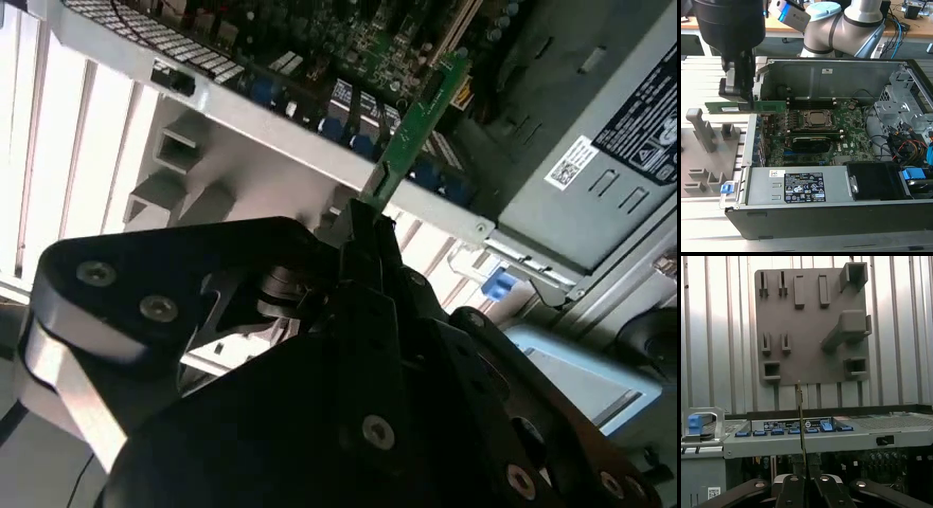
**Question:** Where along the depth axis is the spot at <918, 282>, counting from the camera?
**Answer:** about 16.8 in

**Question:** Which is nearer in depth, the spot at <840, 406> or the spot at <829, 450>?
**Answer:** the spot at <829, 450>

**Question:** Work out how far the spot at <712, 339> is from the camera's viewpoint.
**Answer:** about 14.8 in

